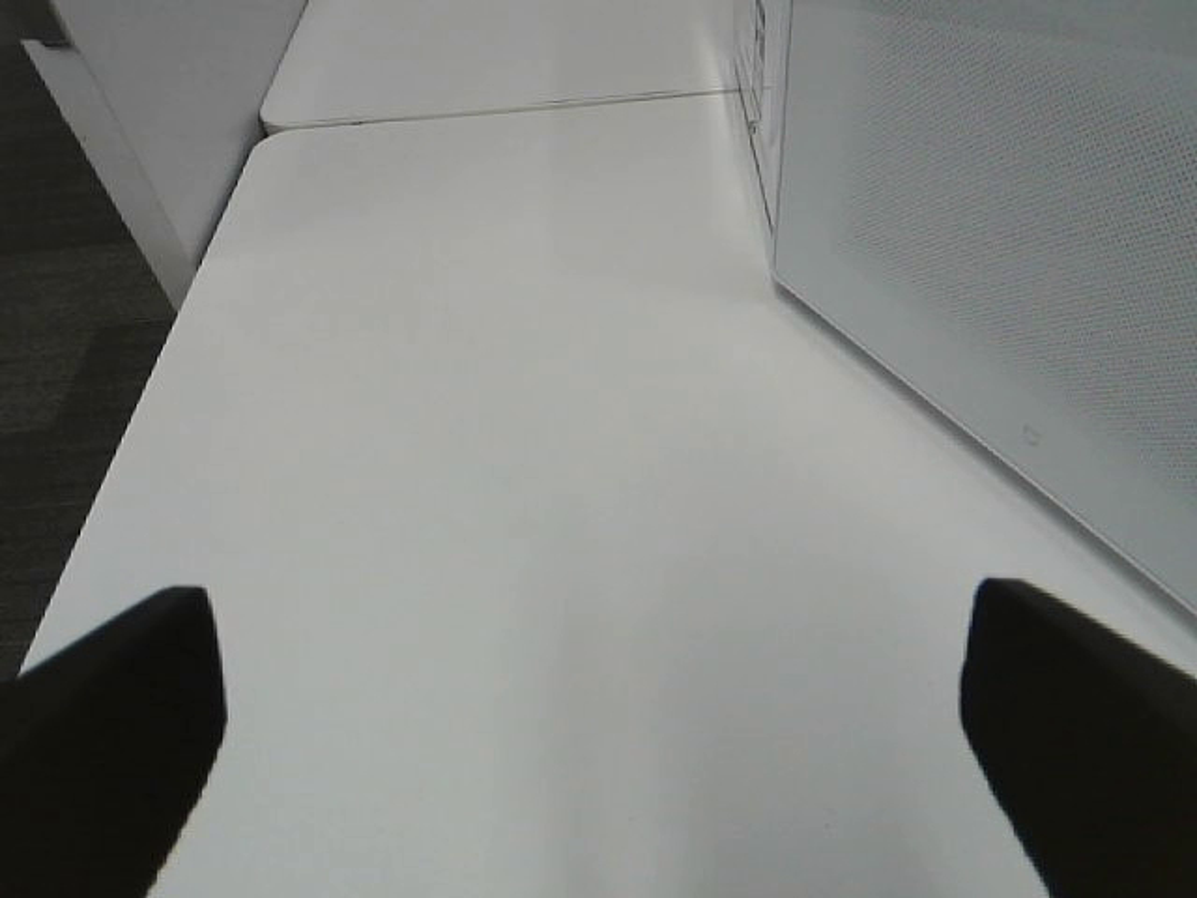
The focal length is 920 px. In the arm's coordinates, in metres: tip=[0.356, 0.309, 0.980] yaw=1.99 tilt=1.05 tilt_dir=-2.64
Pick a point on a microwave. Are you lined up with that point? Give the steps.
Microwave: at (994, 244)
Going straight down, the gripper lands: below the picture
Offset right in the picture ≈ 0.145 m
Offset up in the picture ≈ 0.237 m
Picture right, in the arm's axes = (cos(yaw), sin(yaw)) = (cos(1.99), sin(1.99)) = (-0.407, 0.913)
Picture up, in the arm's axes = (-sin(yaw), cos(yaw)) = (-0.913, -0.407)
Move = offset right · picture right + offset up · picture up = 0.145 · (-0.407, 0.913) + 0.237 · (-0.913, -0.407) = (-0.275, 0.036) m
Goal = tip + move = (0.356, 0.309) + (-0.275, 0.036) = (0.081, 0.345) m
Length of the move = √((-0.275)² + 0.036²) = 0.277 m
Lined up (within 0.02 m)? 0.277 ≥ 0.02, so no
